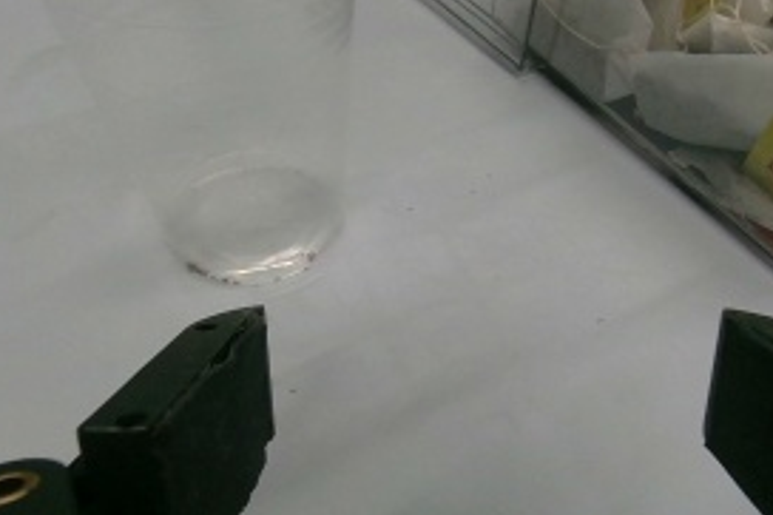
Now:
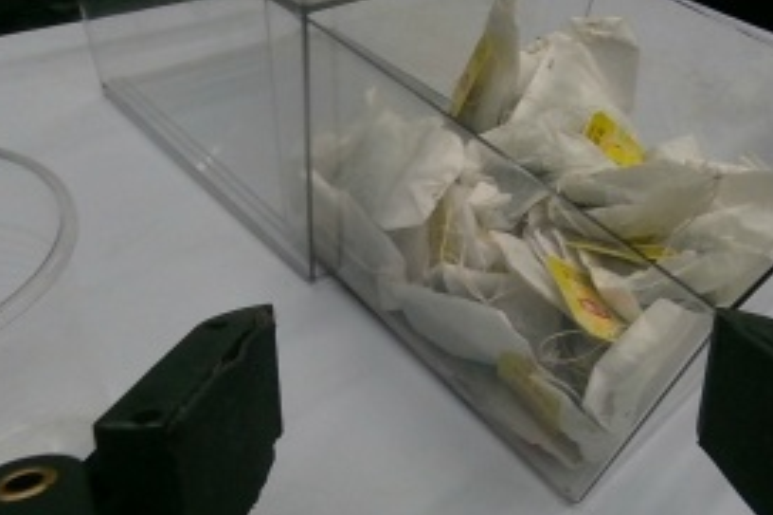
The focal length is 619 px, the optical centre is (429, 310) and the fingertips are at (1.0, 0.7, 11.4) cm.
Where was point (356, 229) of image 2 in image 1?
out of view
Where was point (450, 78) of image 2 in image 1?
out of view
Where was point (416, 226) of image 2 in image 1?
out of view
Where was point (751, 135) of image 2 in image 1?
out of view
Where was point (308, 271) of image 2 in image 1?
[516, 62]
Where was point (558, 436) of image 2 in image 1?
out of view
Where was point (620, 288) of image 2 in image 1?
out of view
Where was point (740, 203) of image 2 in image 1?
out of view
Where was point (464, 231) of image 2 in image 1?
out of view
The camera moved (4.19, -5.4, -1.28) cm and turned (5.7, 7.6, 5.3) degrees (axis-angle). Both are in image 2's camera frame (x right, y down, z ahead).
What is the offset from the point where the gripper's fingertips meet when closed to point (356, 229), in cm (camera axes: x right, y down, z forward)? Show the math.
In image 1: out of view, so can't triangulate
Depth by eye ≈ 22.1 cm
Right of the camera = (x - centre x) * depth / focal length = (356 - 429) * 22.1 / 619 = -2.6 cm
Down from the camera = (y - centre y) * depth / focal length = (229 - 310) * 22.1 / 619 = -2.9 cm
From the fingertips = (right, down, depth) - fingertips = (-2.6, -2.9, 22.1) - (1.0, 0.7, 11.4) = (-3.6, -3.6, 10.7) cm
If I closed now, would that point be between the fingertips? no
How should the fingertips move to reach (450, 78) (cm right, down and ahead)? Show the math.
In image 1: out of view, so can't triangulate
Depth by eye ≈ 27.6 cm
Right of the camera = (x - centre x) * depth / focal length = (450 - 429) * 27.6 / 619 = 0.9 cm
Down from the camera = (y - centre y) * depth / focal length = (78 - 310) * 27.6 / 619 = -10.3 cm
From the fingertips = (right, down, depth) - fingertips = (0.9, -10.3, 27.6) - (1.0, 0.7, 11.4) = (-0.1, -11.0, 16.2) cm
If I closed now, would that point be between the fingertips? no
